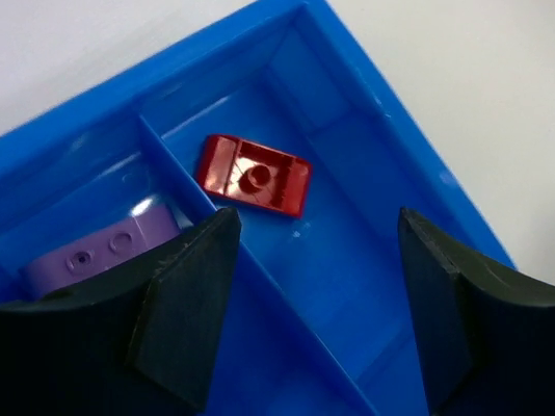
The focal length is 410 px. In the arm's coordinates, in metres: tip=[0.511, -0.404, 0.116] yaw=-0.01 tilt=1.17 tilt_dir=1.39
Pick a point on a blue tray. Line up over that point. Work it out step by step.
Blue tray: pixel (318, 342)
Where the gripper would land: (265, 239)
Gap right in the picture: about 0.015 m
Gap up in the picture: about -0.049 m
Picture right, in the arm's axes = (cos(yaw), sin(yaw)) = (cos(-0.01), sin(-0.01)) = (1.000, -0.010)
Picture up, in the arm's axes = (-sin(yaw), cos(yaw)) = (0.010, 1.000)
Move = gap right * picture right + gap up * picture up = 0.015 * (1.000, -0.010) + (-0.049) * (0.010, 1.000) = (0.015, -0.049) m
Goal = tip + move = (0.511, -0.404) + (0.015, -0.049) = (0.526, -0.453) m
Length of the move = sqrt(0.015^2 + (-0.049)^2) = 0.051 m
Lined up already (within 0.02 m)? 0.051 >= 0.02, so no
